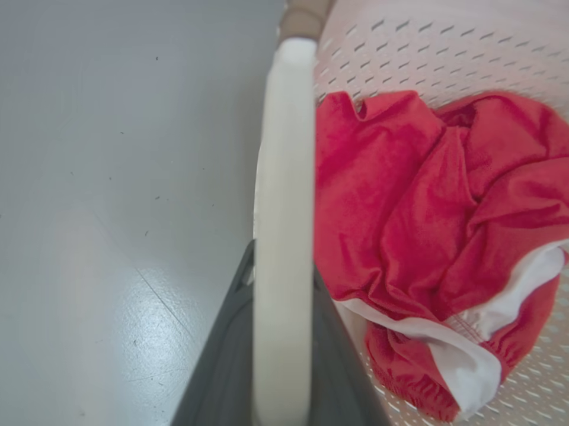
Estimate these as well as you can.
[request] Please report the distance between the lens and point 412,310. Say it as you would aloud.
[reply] seven inches
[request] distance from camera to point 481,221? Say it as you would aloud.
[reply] seven inches
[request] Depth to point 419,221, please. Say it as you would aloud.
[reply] seven inches
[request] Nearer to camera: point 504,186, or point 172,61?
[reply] point 504,186
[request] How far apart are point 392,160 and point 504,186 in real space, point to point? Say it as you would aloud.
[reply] three inches
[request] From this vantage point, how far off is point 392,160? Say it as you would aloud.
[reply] eight inches
